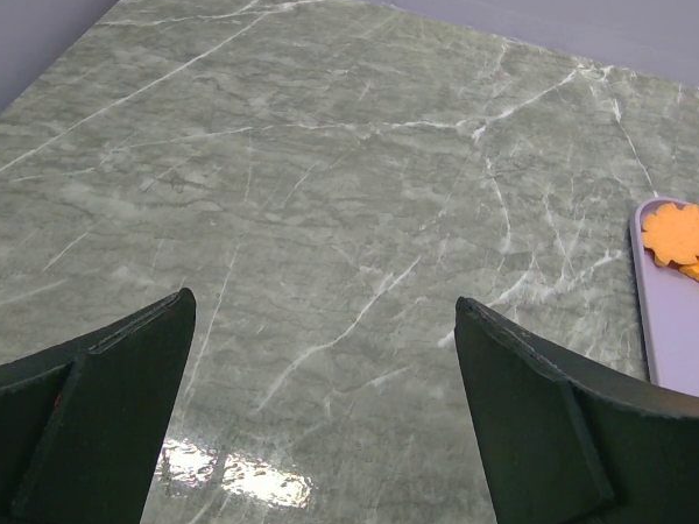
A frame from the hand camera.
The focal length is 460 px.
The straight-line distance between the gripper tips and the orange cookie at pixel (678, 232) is 0.270 m.
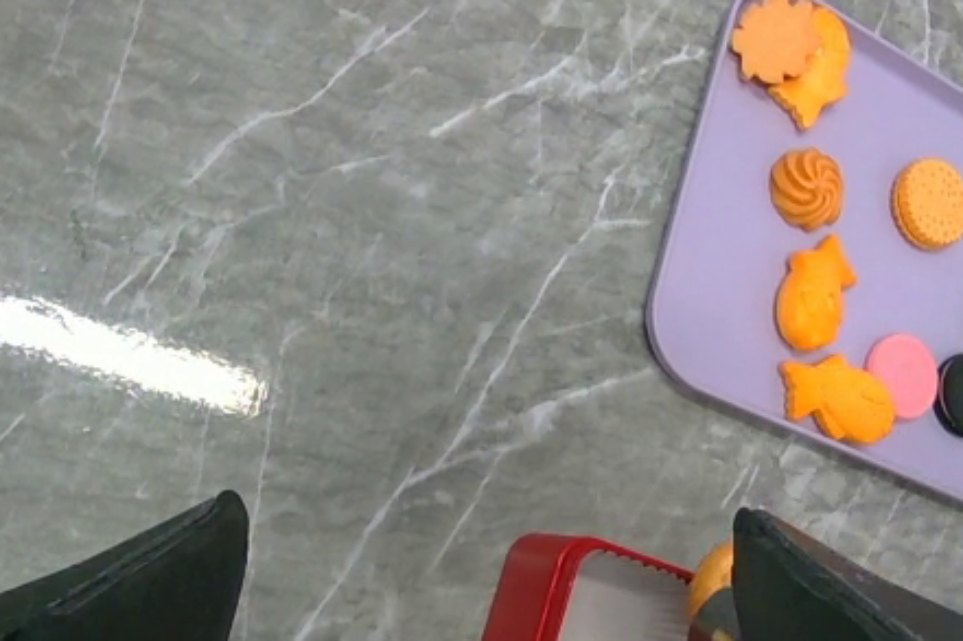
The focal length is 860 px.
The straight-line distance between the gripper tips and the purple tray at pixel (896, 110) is 0.423 m.
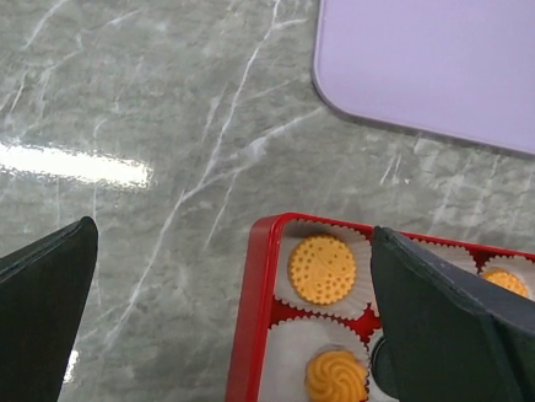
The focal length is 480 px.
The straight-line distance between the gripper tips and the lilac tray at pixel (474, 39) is 0.345 m.
